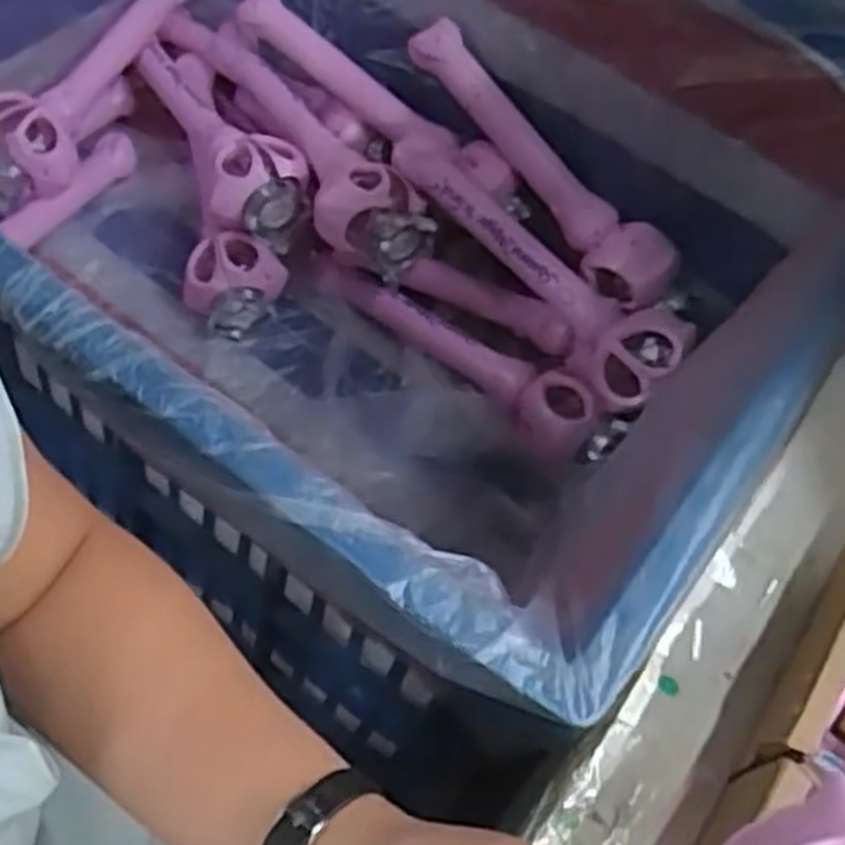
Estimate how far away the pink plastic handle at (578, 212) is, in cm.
89.5
